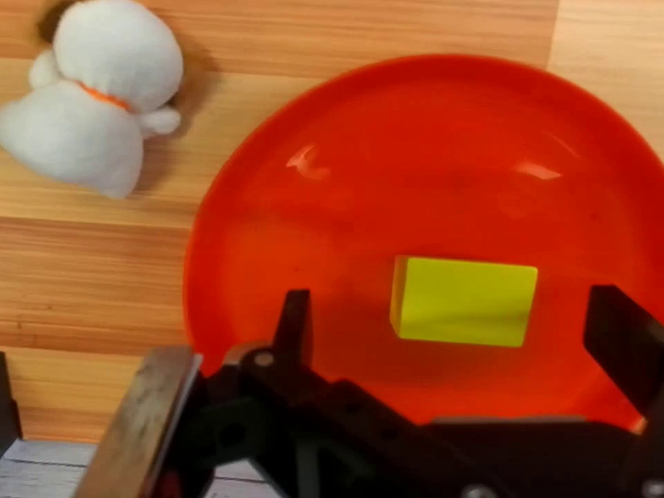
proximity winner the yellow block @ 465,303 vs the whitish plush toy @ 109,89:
the whitish plush toy
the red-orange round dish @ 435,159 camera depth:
19.1 centimetres
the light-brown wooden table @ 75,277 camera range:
21.8 centimetres
